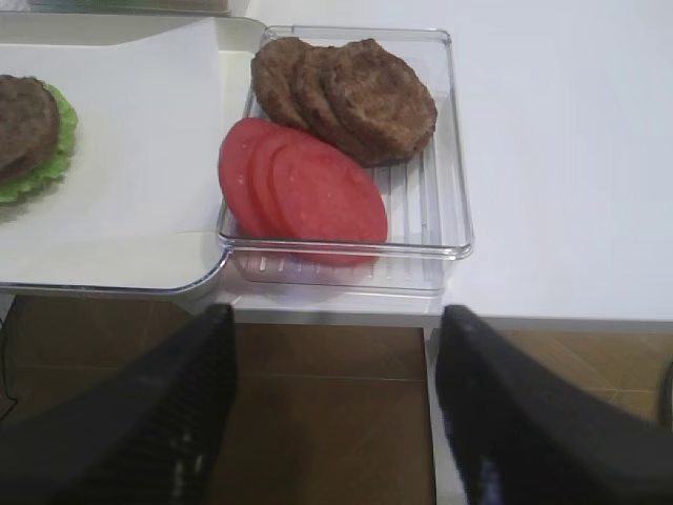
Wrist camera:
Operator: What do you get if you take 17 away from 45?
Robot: 28
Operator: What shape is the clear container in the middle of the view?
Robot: The clear container is rectangular.
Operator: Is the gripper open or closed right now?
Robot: The gripper is open, with a gap between its two fingers.
Operator: How far into the scene is the spot at pixel x=574, y=484, counting from the camera? Measure in millimeters.
Robot: Around 57 mm
Operator: How far back from the lens is the spot at pixel x=301, y=211? Measure in millimeters.
Robot: Around 279 mm
Operator: Estimate the camera's range to the bin at x=447, y=158. Measure in millimeters.
Robot: Around 357 mm
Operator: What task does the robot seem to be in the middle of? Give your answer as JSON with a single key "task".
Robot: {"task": "assembling a burger or sandwich"}
Operator: Which is the far one, the spot at pixel x=431, y=422 or the spot at pixel x=532, y=140?
Robot: The spot at pixel x=431, y=422
